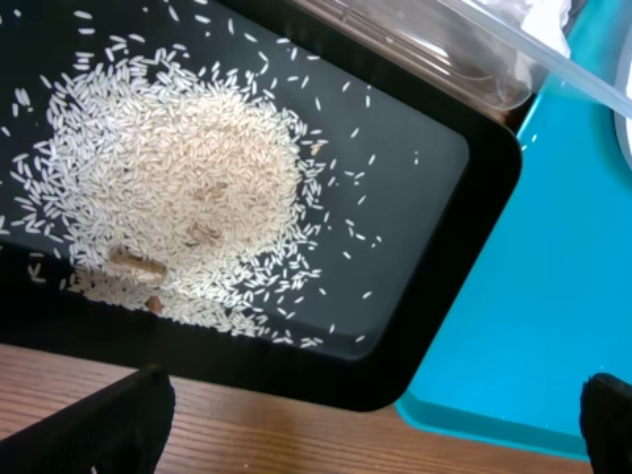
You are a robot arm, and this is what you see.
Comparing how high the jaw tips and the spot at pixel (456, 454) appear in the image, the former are higher.
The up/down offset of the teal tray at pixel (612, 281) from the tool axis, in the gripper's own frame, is 0.110 m down.
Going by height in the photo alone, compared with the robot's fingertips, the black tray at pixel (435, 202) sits higher.
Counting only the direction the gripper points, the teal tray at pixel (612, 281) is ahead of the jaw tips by 0.222 m.
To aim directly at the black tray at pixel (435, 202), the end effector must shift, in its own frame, down.
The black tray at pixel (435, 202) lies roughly 0.189 m from the fingertips.
